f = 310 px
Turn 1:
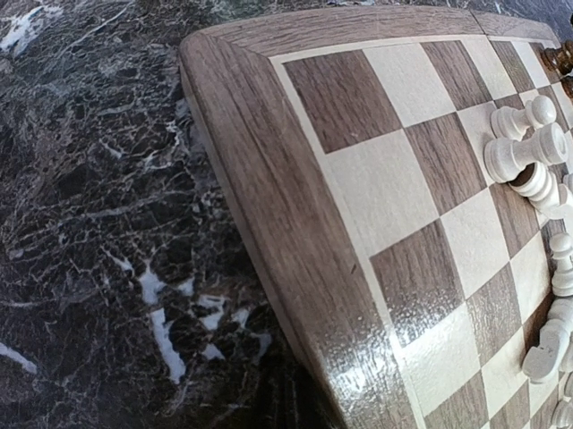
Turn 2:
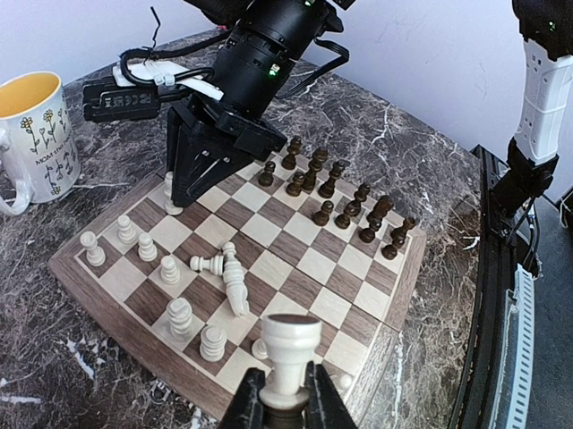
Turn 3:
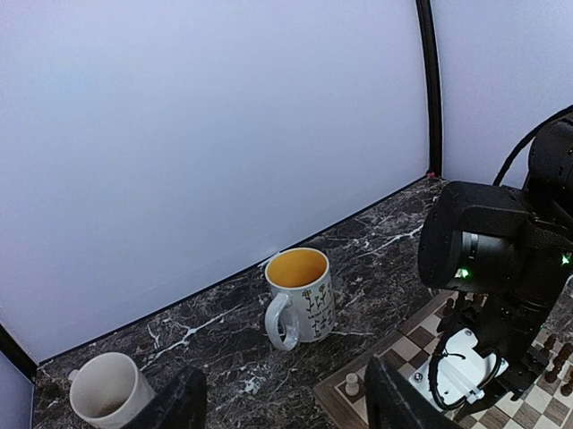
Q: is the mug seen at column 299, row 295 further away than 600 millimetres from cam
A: Nope
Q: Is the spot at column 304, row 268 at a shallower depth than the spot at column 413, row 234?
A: Yep
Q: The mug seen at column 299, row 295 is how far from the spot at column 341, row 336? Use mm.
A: 118 millimetres
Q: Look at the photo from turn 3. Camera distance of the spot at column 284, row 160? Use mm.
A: 610 millimetres
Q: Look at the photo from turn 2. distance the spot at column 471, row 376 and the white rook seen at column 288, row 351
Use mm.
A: 315 millimetres
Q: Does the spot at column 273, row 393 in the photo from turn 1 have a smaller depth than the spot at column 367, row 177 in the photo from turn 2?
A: Yep
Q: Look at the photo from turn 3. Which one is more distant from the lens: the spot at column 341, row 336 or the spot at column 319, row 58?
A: The spot at column 319, row 58
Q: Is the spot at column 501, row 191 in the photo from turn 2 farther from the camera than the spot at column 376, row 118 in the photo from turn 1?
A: Yep
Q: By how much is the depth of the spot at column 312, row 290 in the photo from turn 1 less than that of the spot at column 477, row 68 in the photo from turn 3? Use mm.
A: 538 millimetres
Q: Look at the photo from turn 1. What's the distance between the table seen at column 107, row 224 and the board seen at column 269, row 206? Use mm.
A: 55 millimetres
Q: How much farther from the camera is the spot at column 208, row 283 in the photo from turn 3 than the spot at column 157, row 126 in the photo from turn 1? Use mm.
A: 520 millimetres
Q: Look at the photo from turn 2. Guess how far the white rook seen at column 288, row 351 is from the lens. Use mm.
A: 72 millimetres
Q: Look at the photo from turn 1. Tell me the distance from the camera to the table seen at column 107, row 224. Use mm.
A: 89 millimetres
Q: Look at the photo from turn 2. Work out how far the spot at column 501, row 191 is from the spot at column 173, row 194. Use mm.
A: 518 millimetres
